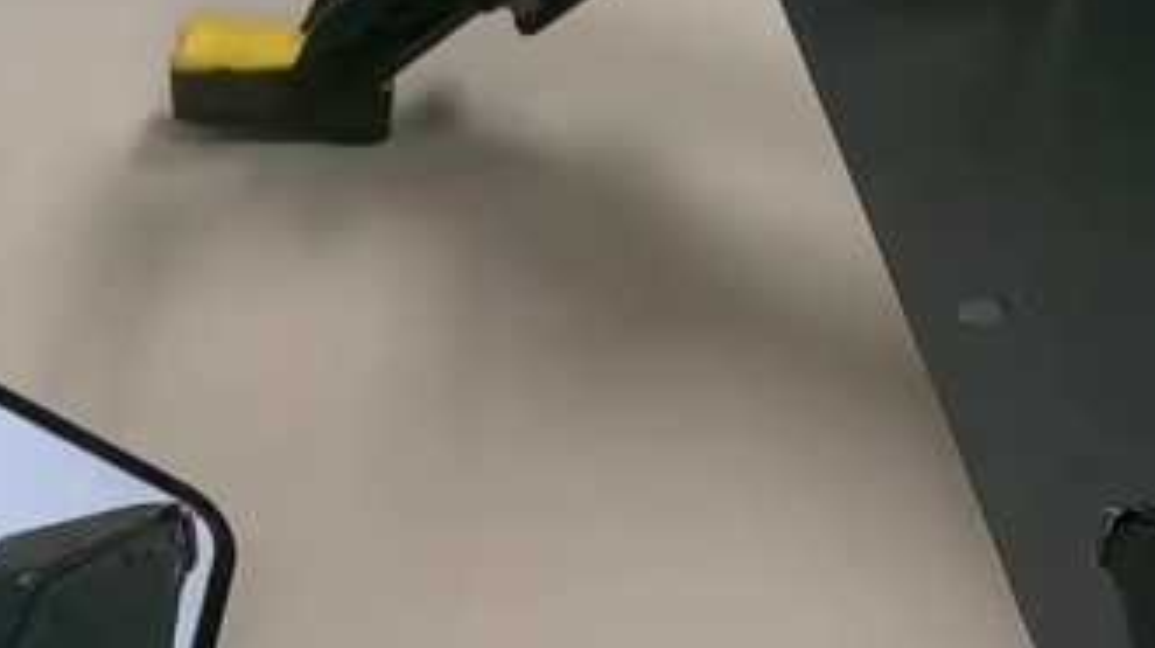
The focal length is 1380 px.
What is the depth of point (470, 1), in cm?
37.7
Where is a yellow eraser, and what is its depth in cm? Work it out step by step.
Pixel: (215, 43)
Edge pixels: (177, 42), (299, 48)
Apparent size = √((299 − 177)² + (48 − 42)²) = 122 px
Actual size ≈ 3.8 cm
Distance from the camera = focal length × actual size / apparent size = 1380 × 3.8 / 122 = 43.0 cm
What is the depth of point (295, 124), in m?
0.413
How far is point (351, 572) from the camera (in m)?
0.276
